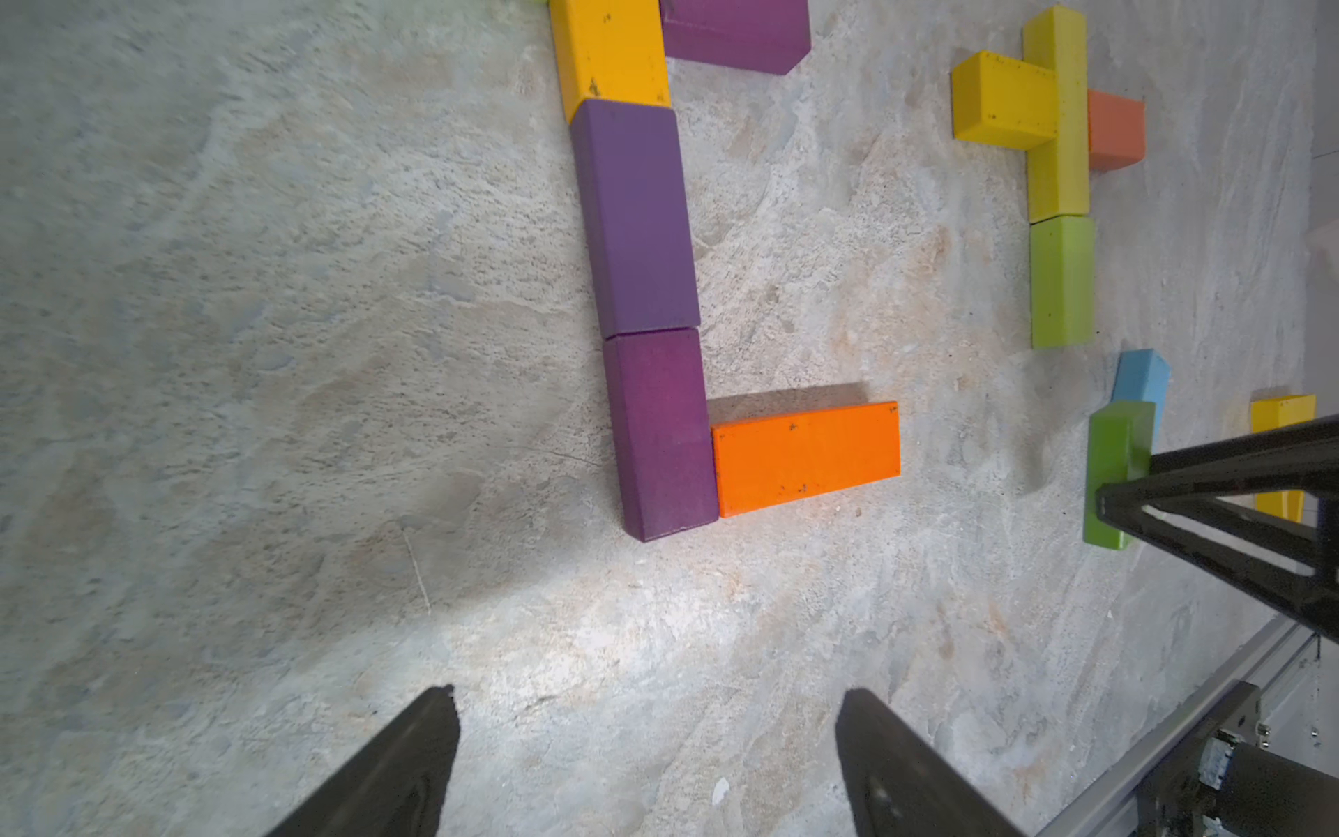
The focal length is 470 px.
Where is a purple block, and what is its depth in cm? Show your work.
Position in the image: (663, 435)
Endpoints: (614, 441), (710, 429)
Apparent span = √((710 − 614)² + (441 − 429)²) = 97 px
True span ≈ 3.0 cm
Distance from the camera = focal length × true span / apparent span = 470 × 3.0 / 97 = 14.5 cm
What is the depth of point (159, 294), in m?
0.102
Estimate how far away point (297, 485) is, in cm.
11.3
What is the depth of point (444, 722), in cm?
8.8
